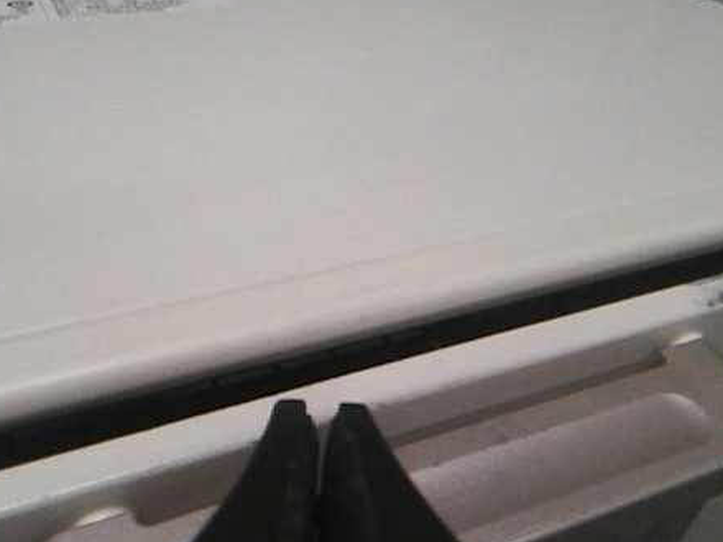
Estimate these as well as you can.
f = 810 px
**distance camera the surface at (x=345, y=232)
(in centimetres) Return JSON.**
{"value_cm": 18.3}

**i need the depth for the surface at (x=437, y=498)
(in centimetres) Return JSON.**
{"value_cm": 14.3}

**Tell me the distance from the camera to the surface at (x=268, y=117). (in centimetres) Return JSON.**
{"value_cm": 23.2}

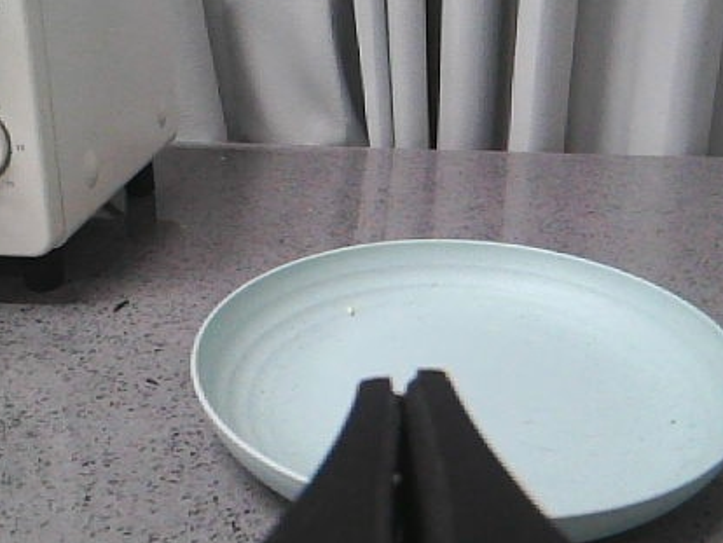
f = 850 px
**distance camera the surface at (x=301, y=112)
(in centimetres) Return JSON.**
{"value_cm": 69.8}

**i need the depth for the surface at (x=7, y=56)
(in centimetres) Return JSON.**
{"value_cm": 35.1}

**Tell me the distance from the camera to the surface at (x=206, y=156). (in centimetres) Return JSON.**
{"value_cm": 63.6}

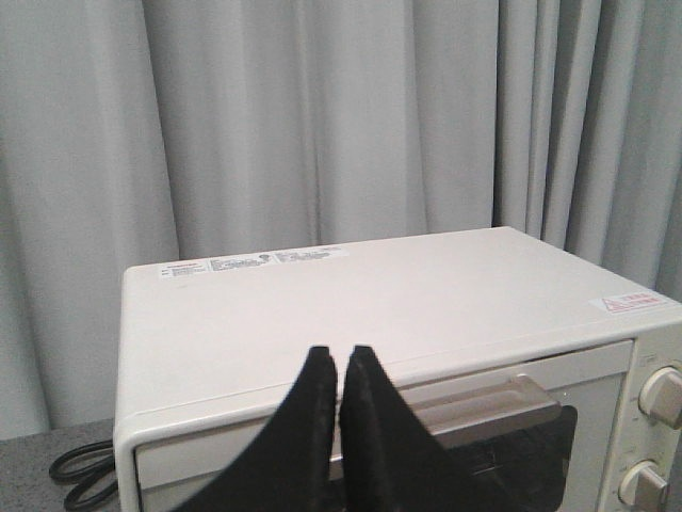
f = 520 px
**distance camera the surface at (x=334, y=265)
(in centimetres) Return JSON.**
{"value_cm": 41.0}

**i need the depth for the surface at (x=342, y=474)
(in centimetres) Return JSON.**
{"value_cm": 10.4}

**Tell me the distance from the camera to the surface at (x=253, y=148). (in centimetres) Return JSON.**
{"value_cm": 52.1}

